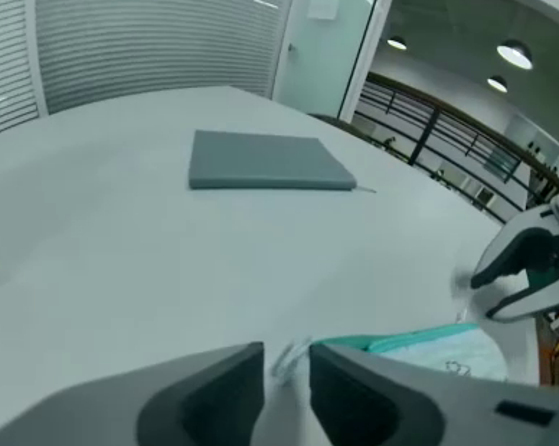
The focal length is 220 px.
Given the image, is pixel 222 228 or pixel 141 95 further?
pixel 141 95

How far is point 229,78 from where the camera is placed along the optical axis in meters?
0.970

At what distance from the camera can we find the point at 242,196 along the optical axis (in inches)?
9.65

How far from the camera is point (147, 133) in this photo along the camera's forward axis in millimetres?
343

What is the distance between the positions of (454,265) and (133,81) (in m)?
1.080

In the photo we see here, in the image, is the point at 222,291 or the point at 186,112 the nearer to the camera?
the point at 222,291

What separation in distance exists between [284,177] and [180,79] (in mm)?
889

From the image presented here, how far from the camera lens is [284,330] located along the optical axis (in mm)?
140

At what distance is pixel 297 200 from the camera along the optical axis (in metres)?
0.258

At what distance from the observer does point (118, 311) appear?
0.126 meters

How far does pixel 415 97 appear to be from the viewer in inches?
64.28

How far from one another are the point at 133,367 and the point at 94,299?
6.1 cm

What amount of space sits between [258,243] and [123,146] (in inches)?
11.27

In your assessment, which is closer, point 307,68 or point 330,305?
point 330,305

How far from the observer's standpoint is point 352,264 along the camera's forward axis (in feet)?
0.647

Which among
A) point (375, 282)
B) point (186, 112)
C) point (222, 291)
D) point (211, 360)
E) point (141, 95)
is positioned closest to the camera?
point (211, 360)

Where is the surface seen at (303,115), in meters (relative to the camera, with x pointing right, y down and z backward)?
(0.064, -0.303, -0.577)

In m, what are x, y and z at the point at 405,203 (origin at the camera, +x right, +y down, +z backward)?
(0.197, -0.033, -0.309)

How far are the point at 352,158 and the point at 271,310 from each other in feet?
1.133

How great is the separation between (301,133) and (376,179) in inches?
7.72

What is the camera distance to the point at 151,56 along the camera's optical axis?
664mm

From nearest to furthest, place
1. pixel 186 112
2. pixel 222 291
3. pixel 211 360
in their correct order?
pixel 211 360 < pixel 222 291 < pixel 186 112

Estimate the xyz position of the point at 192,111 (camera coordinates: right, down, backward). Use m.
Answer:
(-0.201, -0.258, -0.459)
